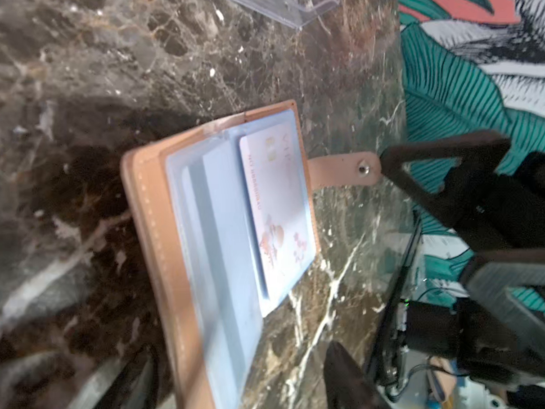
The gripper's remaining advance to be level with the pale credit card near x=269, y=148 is 97 millimetres.
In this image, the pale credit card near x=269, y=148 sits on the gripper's right.
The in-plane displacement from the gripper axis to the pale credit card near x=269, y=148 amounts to 19 millimetres to the right and 29 millimetres up.
